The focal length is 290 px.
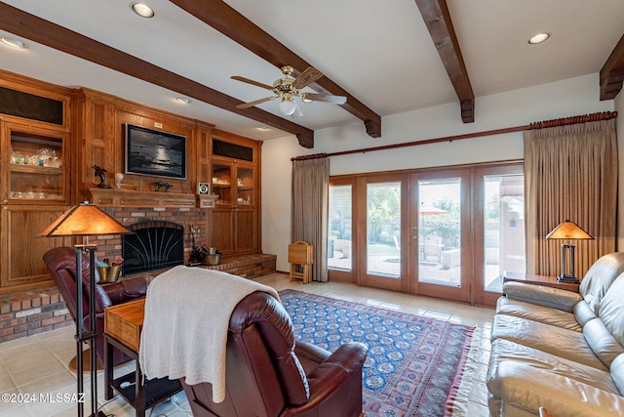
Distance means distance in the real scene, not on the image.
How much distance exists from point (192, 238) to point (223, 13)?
12.5 ft

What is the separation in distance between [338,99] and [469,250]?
2.86 metres

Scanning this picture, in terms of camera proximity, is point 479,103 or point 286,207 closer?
point 479,103

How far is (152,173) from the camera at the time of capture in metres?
4.44

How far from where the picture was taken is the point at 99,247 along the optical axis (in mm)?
3932

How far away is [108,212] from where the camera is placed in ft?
13.3

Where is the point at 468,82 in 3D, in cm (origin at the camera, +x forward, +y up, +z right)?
(341, 148, 184)

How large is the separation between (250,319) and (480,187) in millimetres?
4059

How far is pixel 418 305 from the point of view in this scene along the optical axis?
410 centimetres

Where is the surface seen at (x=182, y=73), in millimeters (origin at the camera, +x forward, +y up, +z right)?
(3389, 1577, -1514)

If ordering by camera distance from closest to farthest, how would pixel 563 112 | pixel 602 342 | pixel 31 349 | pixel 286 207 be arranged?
pixel 602 342 < pixel 31 349 < pixel 563 112 < pixel 286 207

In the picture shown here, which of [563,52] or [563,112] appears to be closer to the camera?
[563,52]

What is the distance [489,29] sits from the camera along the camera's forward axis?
260 centimetres

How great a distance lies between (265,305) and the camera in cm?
101

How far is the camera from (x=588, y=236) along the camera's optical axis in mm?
2920

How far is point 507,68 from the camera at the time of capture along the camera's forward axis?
331cm

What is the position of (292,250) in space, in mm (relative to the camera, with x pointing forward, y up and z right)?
(5512, -799, -362)

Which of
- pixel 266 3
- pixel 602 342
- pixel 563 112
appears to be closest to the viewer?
pixel 602 342

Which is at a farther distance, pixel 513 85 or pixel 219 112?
pixel 219 112

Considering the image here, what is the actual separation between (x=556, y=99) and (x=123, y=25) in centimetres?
481

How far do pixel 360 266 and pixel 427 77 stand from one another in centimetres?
312

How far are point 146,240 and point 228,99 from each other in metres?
2.50

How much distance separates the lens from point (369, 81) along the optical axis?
3.60 meters
